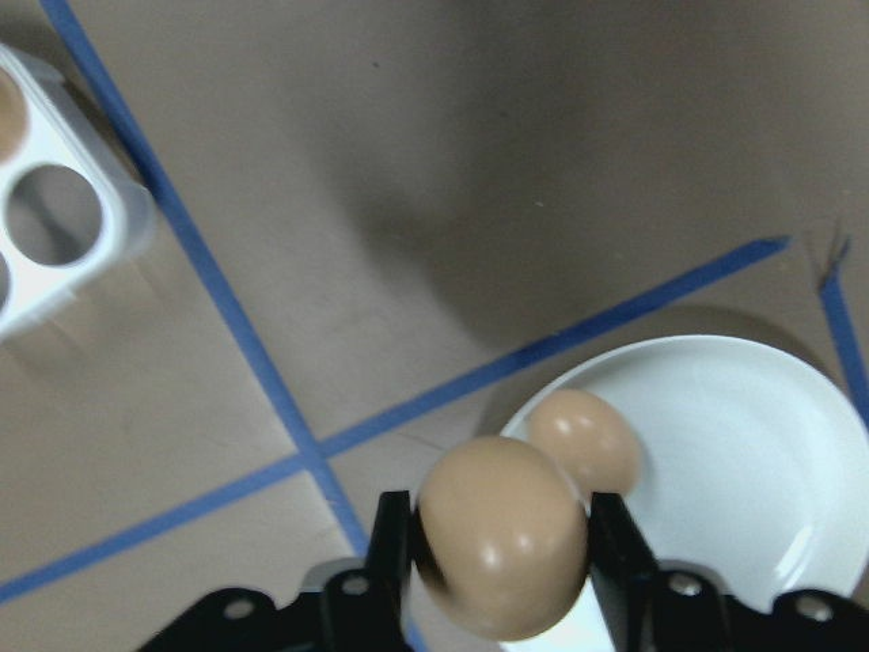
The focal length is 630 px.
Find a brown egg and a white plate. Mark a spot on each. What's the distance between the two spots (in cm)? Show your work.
Brown egg: at (503, 515), depth ≈ 13.1 cm
White plate: at (752, 489), depth ≈ 28.7 cm
Gap in the image plane ≈ 13.5 cm
Depth gap = 28.7 - 13.1 = 15.6 cm
Straight-line distance = √(gap in the image plane² + depth gap²) = √(13.5² + 15.6²) = 20.6 cm
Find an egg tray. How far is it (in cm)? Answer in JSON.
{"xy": [76, 213], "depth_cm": 25.4}
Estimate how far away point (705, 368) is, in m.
0.270
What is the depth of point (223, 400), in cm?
28.2
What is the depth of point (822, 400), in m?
0.268
